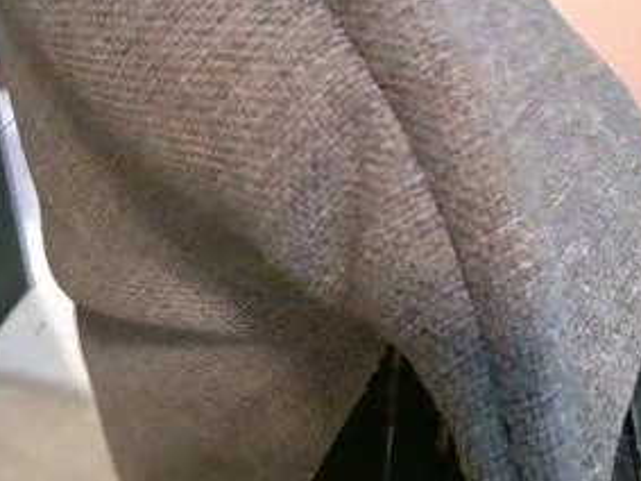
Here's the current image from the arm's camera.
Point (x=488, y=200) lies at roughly 67 millimeters from the camera.
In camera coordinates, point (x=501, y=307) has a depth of 66 millimeters.
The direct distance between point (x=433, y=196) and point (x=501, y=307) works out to 10 millimeters.
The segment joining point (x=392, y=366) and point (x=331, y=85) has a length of 23 millimeters.
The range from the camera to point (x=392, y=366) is 76 millimeters.
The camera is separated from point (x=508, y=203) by 67 millimeters.
